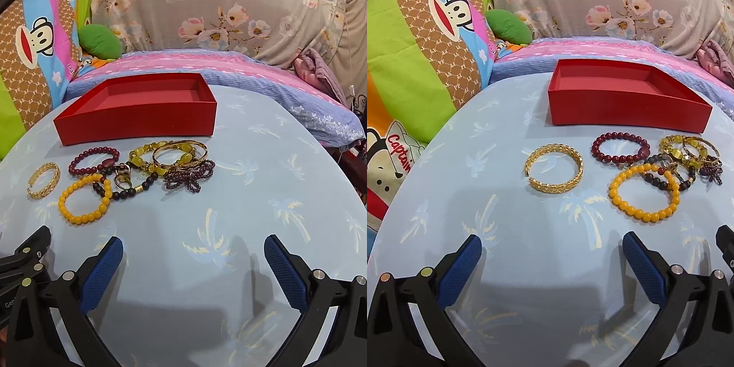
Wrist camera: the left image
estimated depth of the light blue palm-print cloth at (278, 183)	6.9 in.
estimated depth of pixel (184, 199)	6.4 in.
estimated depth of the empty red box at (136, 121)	8.4 in.
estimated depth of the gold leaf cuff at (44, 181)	7.2 in.
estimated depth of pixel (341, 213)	5.6 in.
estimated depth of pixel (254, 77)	19.3 in.
